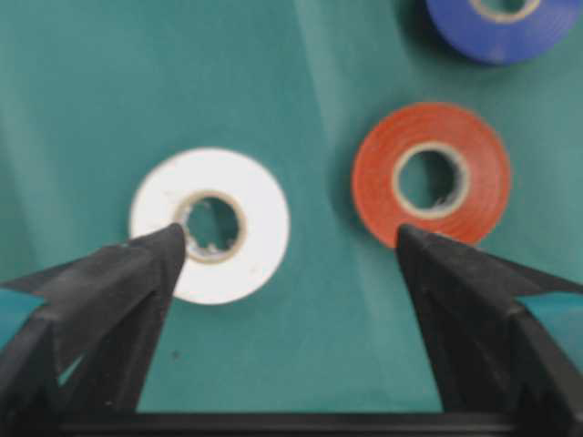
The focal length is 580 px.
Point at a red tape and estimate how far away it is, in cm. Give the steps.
Position in the image: (373, 181)
Edges: (351, 177), (510, 170)
Span in the image = sqrt((510 - 351)^2 + (177 - 170)^2) = 159 px
Physical span: about 7.7 cm
Depth = focal length * physical span / span in the image = 580 * 7.7 / 159 = 28.1 cm
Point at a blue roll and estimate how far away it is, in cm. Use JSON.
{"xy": [500, 41], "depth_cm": 27.4}
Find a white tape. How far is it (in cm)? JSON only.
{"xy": [259, 214], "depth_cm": 28.4}
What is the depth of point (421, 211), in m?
0.283
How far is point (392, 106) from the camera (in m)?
0.296
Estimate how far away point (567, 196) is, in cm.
29.7
